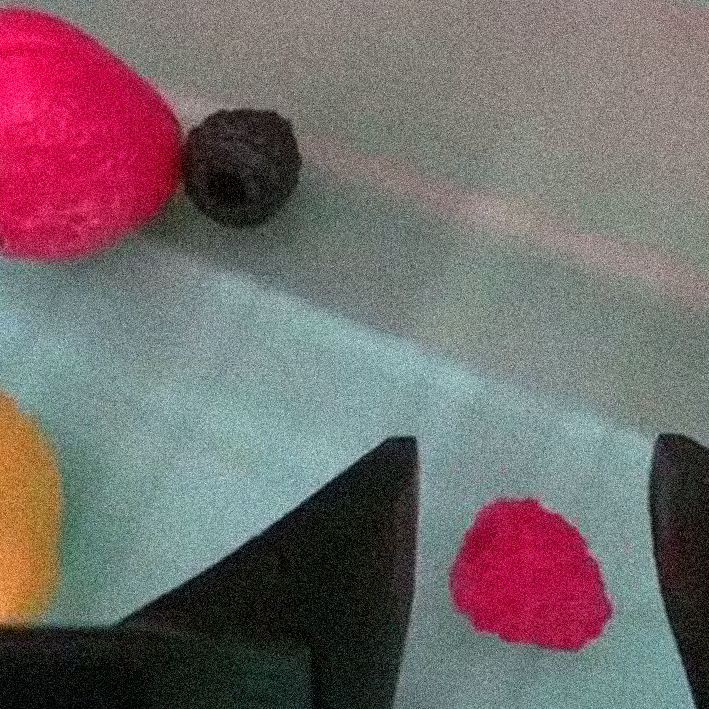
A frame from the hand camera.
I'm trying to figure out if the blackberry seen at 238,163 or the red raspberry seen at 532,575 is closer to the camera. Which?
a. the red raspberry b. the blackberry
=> a
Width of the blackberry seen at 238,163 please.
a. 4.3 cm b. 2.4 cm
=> b
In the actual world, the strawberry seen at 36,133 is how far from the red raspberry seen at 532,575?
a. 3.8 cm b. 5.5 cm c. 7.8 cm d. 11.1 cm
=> d
